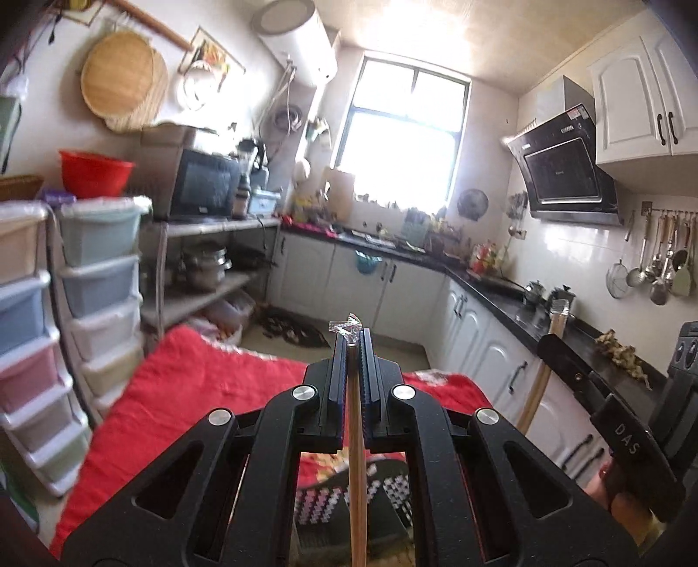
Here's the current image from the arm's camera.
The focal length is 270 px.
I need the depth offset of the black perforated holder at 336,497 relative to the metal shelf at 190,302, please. -0.820m.
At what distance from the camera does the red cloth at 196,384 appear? 0.428m.
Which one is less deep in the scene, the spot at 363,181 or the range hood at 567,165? The range hood at 567,165.
